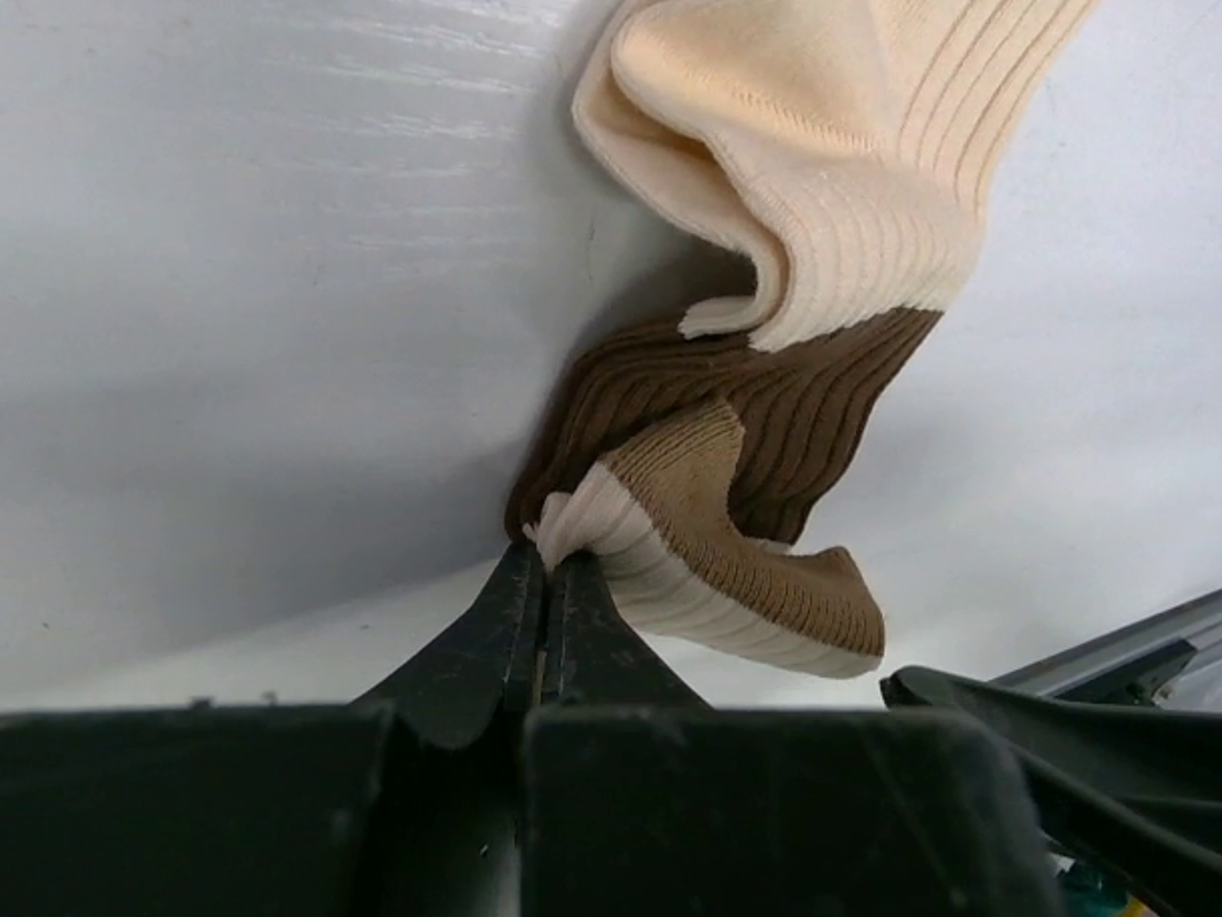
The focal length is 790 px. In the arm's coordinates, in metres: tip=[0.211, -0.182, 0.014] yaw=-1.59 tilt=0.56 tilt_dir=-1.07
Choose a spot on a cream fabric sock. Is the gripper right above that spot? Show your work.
Cream fabric sock: pixel (817, 125)
Going straight down, the gripper lands at: (532, 532)
Gap right in the image ≈ 0.041 m
Gap up in the image ≈ 0.075 m
Image right, in the arm's axes = (cos(yaw), sin(yaw)) = (cos(-1.59), sin(-1.59)) = (-0.019, -1.000)
Image up, in the arm's axes = (-sin(yaw), cos(yaw)) = (1.000, -0.019)
Move = gap right · image right + gap up · image up = 0.041 · (-0.019, -1.000) + 0.075 · (1.000, -0.019) = (0.074, -0.042) m
New position = tip + move = (0.211, -0.182) + (0.074, -0.042) = (0.285, -0.224) m
Distance to move = √(0.074² + (-0.042)²) = 0.085 m
Lined up (within 0.02 m)? 0.085 ≥ 0.02, so no
